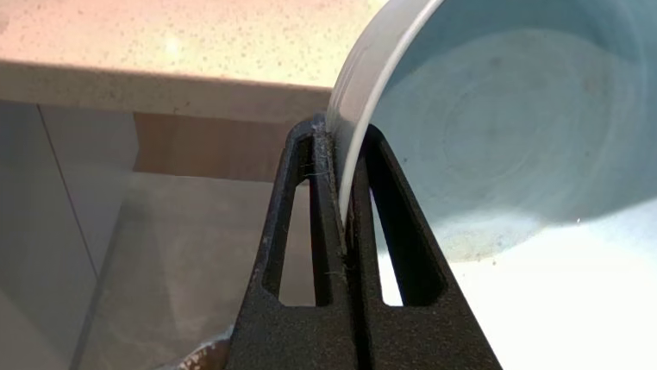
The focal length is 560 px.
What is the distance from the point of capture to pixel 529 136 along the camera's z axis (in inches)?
8.68

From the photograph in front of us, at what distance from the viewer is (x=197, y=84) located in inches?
14.62

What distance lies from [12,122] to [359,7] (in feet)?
1.482

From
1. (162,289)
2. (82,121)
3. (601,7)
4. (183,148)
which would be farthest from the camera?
(183,148)

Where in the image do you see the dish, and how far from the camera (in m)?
(597, 129), 0.216 m

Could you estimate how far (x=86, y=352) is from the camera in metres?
1.051

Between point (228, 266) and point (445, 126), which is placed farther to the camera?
point (228, 266)

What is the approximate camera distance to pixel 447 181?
220mm

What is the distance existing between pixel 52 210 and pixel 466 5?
2.473 feet

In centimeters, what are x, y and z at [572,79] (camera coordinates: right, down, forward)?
(8.8, -3.8, 20.9)

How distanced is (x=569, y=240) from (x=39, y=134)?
0.696m

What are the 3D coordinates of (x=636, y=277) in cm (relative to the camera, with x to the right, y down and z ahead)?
(10.7, 3.2, 20.6)

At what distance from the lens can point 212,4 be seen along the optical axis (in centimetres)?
42.2

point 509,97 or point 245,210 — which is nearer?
point 509,97

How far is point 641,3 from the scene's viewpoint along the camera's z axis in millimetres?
182

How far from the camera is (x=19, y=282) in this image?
707mm

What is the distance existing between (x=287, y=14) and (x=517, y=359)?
1.037 feet

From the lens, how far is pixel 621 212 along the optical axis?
0.708ft
